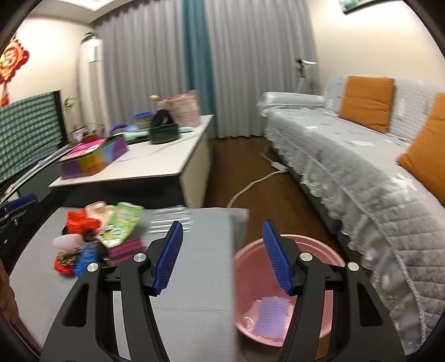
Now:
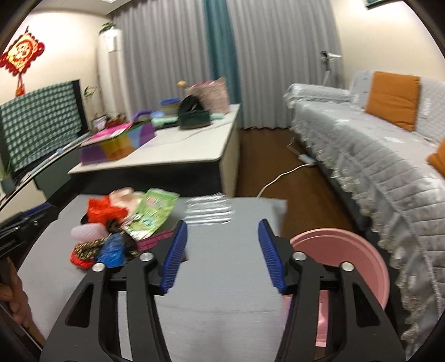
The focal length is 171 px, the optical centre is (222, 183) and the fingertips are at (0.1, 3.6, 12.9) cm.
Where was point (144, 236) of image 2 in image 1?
[115, 244]
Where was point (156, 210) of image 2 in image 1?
[125, 222]
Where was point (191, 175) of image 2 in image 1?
[156, 188]
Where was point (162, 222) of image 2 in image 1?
[130, 232]
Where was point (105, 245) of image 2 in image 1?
[82, 252]
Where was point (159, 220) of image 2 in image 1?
[128, 230]
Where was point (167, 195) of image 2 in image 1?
[134, 208]
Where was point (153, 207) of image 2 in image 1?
[123, 218]
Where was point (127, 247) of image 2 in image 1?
[100, 254]
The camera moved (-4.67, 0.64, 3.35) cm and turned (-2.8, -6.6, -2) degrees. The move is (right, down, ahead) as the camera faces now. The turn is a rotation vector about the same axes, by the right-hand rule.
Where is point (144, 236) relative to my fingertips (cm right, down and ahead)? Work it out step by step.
Same point in image 1: (115, 244)
Lens distortion: too large to triangulate
Estimated depth ≈ 27.0 cm
Right of the camera ≈ -13.7 cm
Down from the camera ≈ 9.4 cm
Offset = (right, down, depth) - fingertips = (-13.7, 9.4, 27.0) - (0.1, 3.6, 12.9) = (-13.8, 5.8, 14.1) cm
Between the fingers? no
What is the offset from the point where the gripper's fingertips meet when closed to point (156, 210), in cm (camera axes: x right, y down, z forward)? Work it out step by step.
Same point in image 1: (125, 222)
Lens distortion: too large to triangulate
Estimated depth ≈ 32.5 cm
Right of the camera ≈ -13.4 cm
Down from the camera ≈ 5.6 cm
Offset = (right, down, depth) - fingertips = (-13.4, 5.6, 32.5) - (0.1, 3.6, 12.9) = (-13.5, 2.0, 19.6) cm
Between the fingers? no
